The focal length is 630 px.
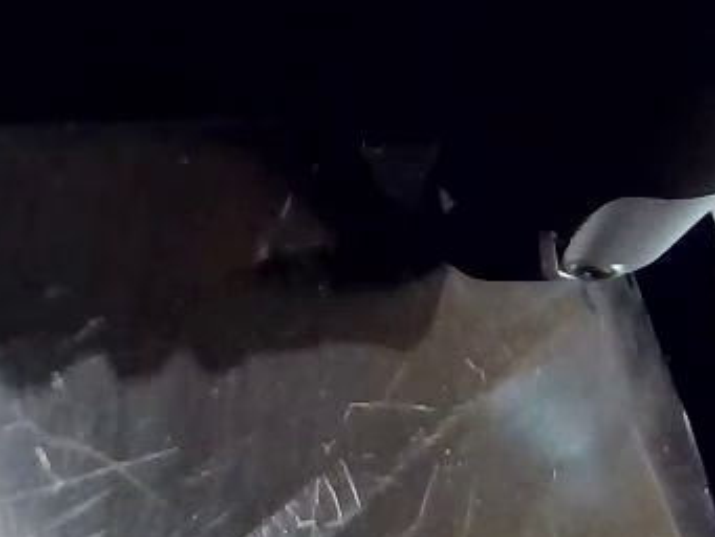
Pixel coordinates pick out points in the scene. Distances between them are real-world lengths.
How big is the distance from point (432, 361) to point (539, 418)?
0.04 m

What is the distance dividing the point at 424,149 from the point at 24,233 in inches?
2.54

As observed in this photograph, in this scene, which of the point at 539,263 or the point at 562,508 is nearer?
the point at 539,263

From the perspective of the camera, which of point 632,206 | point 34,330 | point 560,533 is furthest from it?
point 560,533

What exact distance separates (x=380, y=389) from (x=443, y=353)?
1.9cm

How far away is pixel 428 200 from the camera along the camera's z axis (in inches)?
4.58

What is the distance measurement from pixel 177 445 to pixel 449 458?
55 mm

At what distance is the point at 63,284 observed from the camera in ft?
0.24

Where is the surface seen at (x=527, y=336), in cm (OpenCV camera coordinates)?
(3.7, 1.5, 14.3)

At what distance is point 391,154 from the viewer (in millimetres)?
112

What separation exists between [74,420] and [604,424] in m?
0.13

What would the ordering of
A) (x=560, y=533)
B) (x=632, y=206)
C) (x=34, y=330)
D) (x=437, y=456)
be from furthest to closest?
(x=560, y=533), (x=437, y=456), (x=632, y=206), (x=34, y=330)

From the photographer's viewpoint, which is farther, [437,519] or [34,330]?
[437,519]

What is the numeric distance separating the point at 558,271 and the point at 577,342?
0.187ft

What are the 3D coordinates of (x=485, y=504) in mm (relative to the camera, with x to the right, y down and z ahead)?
(23, 44, 119)

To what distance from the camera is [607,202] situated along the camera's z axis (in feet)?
0.30

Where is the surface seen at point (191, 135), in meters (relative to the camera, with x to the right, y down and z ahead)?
(-0.025, -0.019, 0.091)

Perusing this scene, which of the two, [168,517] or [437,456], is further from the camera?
[437,456]

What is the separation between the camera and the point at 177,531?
2.96 inches

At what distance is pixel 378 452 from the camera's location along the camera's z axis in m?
0.10

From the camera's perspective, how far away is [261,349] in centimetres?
9.1

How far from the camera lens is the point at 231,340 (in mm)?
88

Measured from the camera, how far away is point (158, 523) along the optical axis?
0.242 ft
